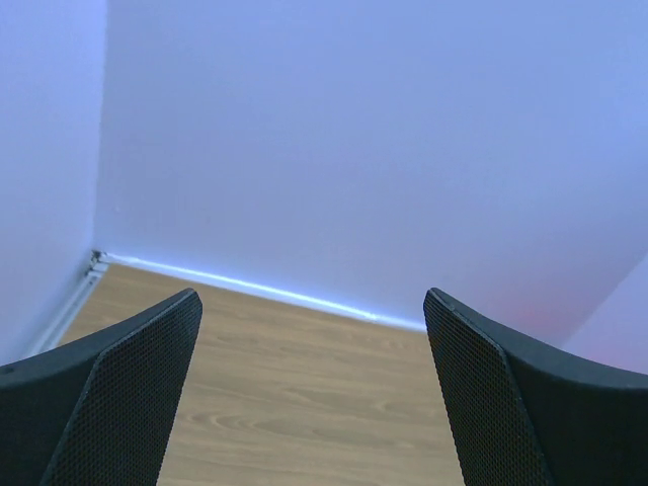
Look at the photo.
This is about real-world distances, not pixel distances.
As the crow flies, the point at (613, 180) to the point at (265, 175) is 0.719 m.
In this image, the depth of the point at (179, 272) is roughly 0.837 m.
The camera sees the point at (348, 414) at a depth of 0.685 m.
The Euclidean distance from the point at (161, 129) to the point at (348, 414) measures 0.602 m.
Looking at the point at (265, 175) and the point at (87, 439), what sits nearer the lens is the point at (87, 439).
Seen from the camera, the point at (161, 129) lies at a depth of 0.704 m.
Measured point to point, the point at (87, 439) and the point at (264, 160) are 0.701 m apart.
